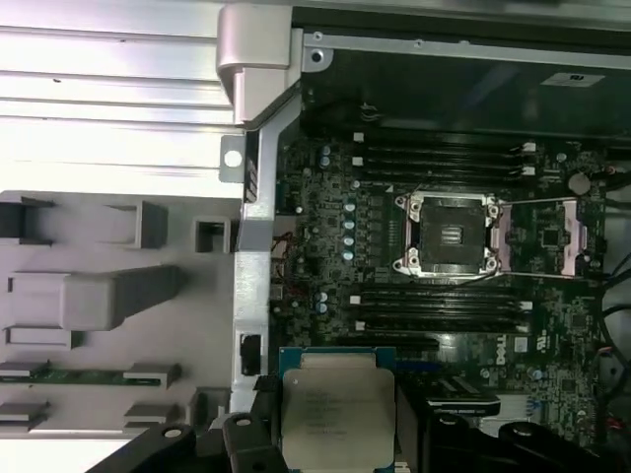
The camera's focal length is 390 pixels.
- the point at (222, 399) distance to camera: 34.1 centimetres
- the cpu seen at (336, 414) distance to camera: 14.3 centimetres
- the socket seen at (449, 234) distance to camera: 34.2 centimetres
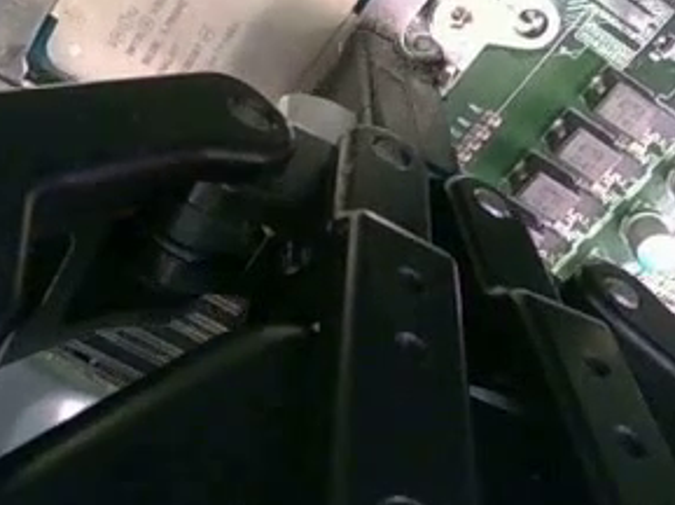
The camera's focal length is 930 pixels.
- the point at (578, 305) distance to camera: 11.8 centimetres
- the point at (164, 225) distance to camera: 10.4 centimetres
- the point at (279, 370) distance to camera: 8.5 centimetres
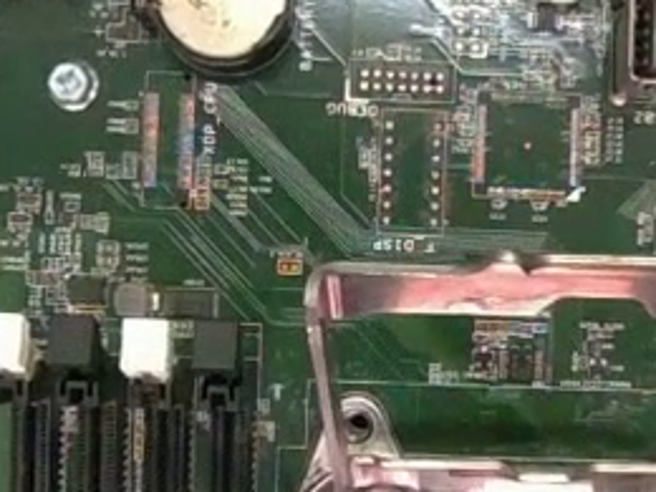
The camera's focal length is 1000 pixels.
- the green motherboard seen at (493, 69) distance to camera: 16.2 centimetres
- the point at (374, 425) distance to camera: 16.0 centimetres
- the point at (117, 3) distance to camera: 16.8 centimetres
